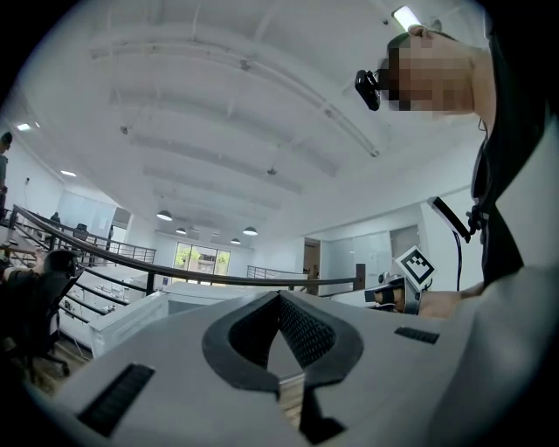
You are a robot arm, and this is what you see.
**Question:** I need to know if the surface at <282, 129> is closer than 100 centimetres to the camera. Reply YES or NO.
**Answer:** NO.

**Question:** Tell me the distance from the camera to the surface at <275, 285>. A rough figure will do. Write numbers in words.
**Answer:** One hundred forty-nine centimetres.

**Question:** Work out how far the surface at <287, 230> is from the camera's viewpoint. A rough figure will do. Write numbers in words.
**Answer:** Four hundred ninety-five centimetres.

